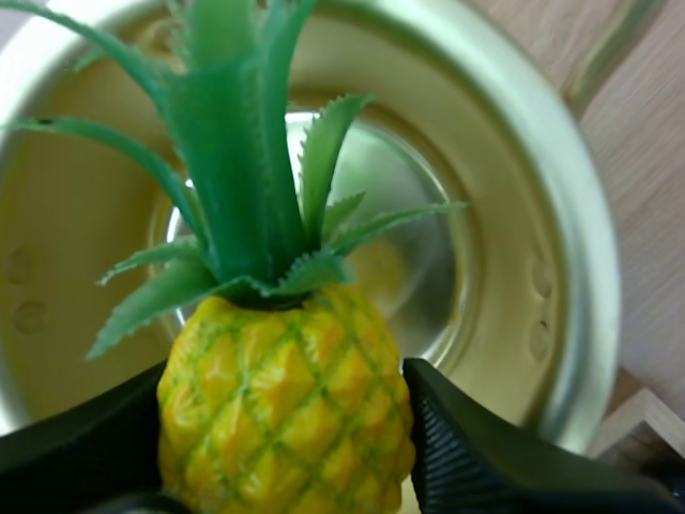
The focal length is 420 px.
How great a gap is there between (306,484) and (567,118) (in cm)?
8.3

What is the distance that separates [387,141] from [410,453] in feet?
0.35

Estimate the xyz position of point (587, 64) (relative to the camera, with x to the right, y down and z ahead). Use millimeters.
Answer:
(84, -68, 143)

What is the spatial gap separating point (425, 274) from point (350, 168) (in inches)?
1.97

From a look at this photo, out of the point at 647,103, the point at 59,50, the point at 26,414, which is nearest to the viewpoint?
the point at 59,50

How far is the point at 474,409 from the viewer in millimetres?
82

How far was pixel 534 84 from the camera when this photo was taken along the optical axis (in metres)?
0.08

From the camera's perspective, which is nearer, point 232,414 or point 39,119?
point 232,414

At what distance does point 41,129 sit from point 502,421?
0.13 metres

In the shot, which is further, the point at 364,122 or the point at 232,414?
the point at 364,122

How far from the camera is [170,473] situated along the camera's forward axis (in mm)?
82

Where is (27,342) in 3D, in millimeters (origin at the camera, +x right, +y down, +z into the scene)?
(-94, 24, 121)

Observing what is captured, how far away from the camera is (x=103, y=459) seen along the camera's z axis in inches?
2.94

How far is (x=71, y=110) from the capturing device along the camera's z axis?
10.5 cm

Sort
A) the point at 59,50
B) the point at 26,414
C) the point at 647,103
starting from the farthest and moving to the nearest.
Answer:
the point at 647,103 > the point at 26,414 > the point at 59,50

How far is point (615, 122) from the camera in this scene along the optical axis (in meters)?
0.14

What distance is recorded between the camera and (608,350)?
0.269 feet

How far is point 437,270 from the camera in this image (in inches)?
6.28

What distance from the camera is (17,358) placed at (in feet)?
0.39

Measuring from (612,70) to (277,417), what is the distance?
0.16 metres

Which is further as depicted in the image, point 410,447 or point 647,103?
point 647,103

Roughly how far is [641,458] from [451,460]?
117mm

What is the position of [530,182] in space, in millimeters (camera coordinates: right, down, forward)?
(37, -16, 84)
